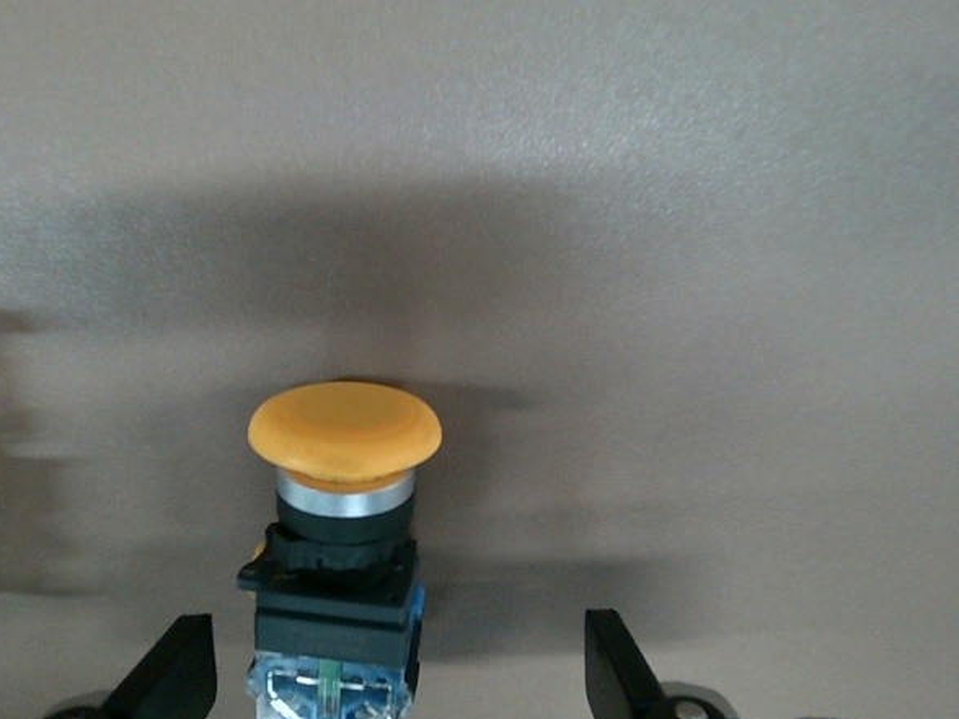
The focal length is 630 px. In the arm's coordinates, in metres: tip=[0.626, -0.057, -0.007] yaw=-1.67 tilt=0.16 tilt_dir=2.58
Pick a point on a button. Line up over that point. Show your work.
Button: at (343, 556)
Where the gripper would land: (399, 623)
Error right in the picture ≈ -0.006 m
Error up in the picture ≈ 0.035 m
Picture right, in the arm's axes = (cos(yaw), sin(yaw)) = (cos(-1.67), sin(-1.67)) = (-0.099, -0.995)
Picture up, in the arm's axes = (-sin(yaw), cos(yaw)) = (0.995, -0.099)
Move = error right × picture right + error up × picture up = -0.006 × (-0.099, -0.995) + 0.035 × (0.995, -0.099) = (0.035, 0.003) m
Target = tip + move = (0.626, -0.057) + (0.035, 0.003) = (0.661, -0.054) m
Distance to move = √(0.035² + 0.003²) = 0.035 m
Lined up already (within 0.02 m)? 0.035 ≥ 0.02, so no
